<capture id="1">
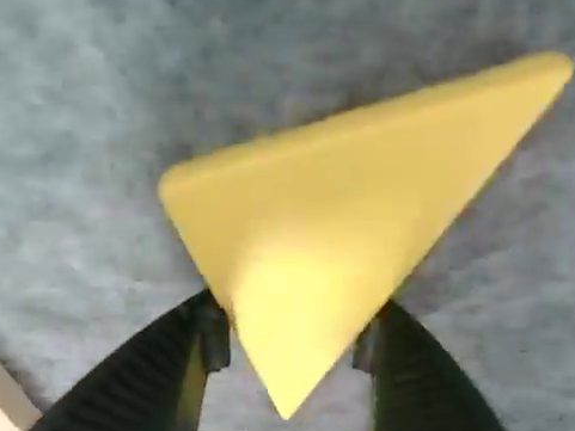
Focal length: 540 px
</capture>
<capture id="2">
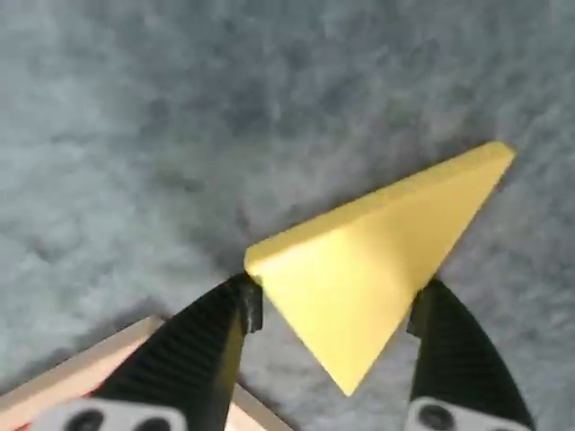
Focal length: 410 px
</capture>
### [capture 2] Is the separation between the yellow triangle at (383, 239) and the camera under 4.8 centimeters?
No.

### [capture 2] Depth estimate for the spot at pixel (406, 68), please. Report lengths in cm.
9 centimeters.

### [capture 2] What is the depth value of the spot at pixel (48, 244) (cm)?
12 centimeters.

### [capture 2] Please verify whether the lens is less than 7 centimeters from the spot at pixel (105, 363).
No.

